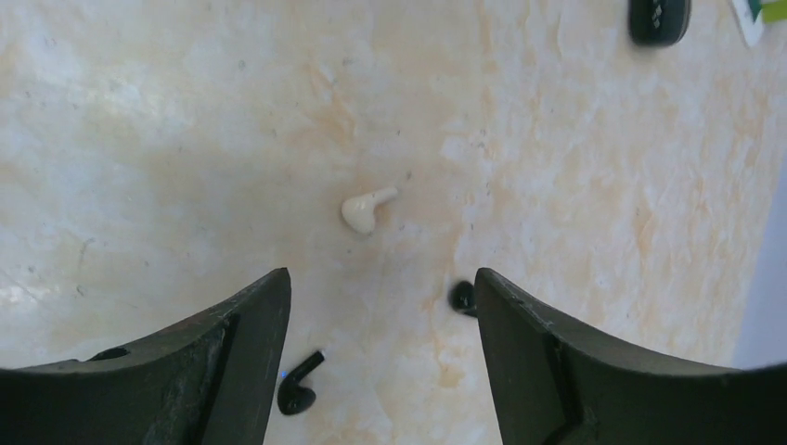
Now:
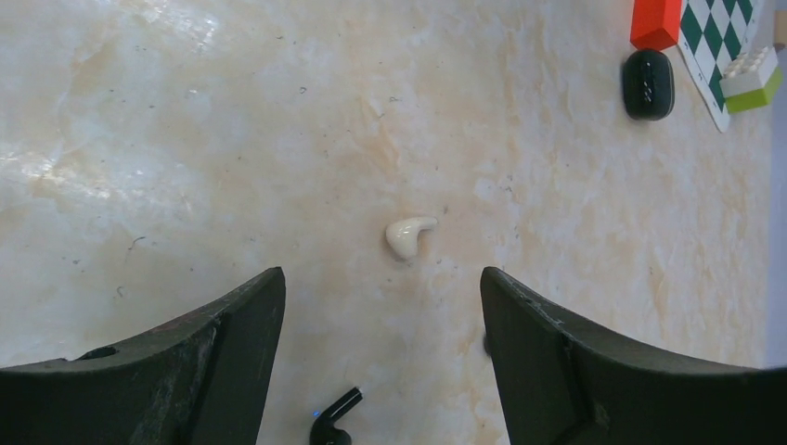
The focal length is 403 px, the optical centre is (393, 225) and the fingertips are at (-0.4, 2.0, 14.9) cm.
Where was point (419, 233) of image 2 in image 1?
[376, 208]
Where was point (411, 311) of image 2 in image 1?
[373, 278]
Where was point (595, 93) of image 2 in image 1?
[594, 20]
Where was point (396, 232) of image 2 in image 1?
[352, 208]
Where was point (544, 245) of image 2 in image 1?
[518, 199]
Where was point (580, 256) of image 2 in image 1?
[558, 205]
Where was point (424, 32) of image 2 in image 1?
out of view
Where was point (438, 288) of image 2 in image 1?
[401, 253]
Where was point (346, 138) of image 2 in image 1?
[295, 113]
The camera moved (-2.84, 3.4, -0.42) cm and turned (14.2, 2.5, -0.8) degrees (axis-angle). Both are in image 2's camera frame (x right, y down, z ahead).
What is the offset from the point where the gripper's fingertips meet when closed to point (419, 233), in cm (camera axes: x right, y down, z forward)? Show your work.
Same point in image 1: (376, 208)
Lens distortion: small
With the camera's turn undone = (376, 208) rotated by (-14.2, -2.5, 0.8) degrees = (357, 309)
Shift in y = 309 - 233 = 76 px
Pixels from centre = 309 - 225 = 84 px
Depth = (focal length * move down - pixels from centre * move ahead) / shift = (403 * 3.4 - 84 * (-0.42)) / 76 = (1370.2 - (-35.28)) / 76 = 1405.48 / 76 = 18.5 cm
Right of the camera = (x - centre x) * depth / focal length = (419 - 393) * 18.5 / 403 = 1.2 cm
Down from the camera = (y - centre y) * depth / focal length = (233 - 225) * 18.5 / 403 = 0.4 cm
From the fingertips = (right, down, depth) - fingertips = (1.2, 0.4, 18.5) - (-0.4, 2.0, 14.9) = (1.6, -1.6, 3.6) cm
Between the fingers? no
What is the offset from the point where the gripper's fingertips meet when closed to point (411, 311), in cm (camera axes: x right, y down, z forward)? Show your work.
Same point in image 1: (373, 278)
Lens distortion: small
With the camera's turn undone = (373, 278) rotated by (-14.2, -2.5, 0.8) degrees = (352, 385)
Shift in y = 385 - 311 = 74 px
Pixels from centre = 385 - 225 = 160 px
Depth = (focal length * move down - pixels from centre * move ahead) / shift = (403 * 3.4 - 160 * (-0.42)) / 74 = (1370.2 - (-67.2)) / 74 = 1437.4 / 74 = 19.4 cm
Right of the camera = (x - centre x) * depth / focal length = (411 - 393) * 19.4 / 403 = 0.9 cm
Down from the camera = (y - centre y) * depth / focal length = (311 - 225) * 19.4 / 403 = 4.1 cm
From the fingertips = (right, down, depth) - fingertips = (0.9, 4.1, 19.4) - (-0.4, 2.0, 14.9) = (1.3, 2.1, 4.5) cm
Between the fingers? no
